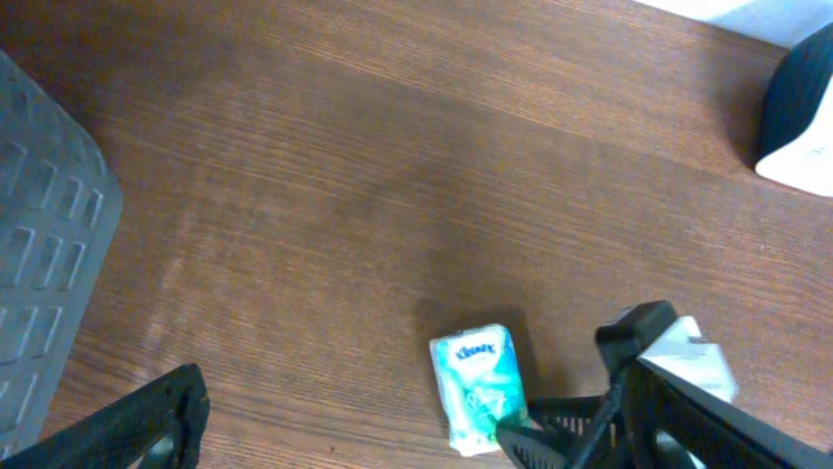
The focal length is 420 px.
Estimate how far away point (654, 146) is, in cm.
36.1
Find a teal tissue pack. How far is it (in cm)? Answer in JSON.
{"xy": [473, 356], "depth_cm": 27.9}
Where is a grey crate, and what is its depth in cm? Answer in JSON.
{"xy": [59, 186], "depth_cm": 21.3}
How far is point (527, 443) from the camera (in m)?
0.244
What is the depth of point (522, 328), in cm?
31.5
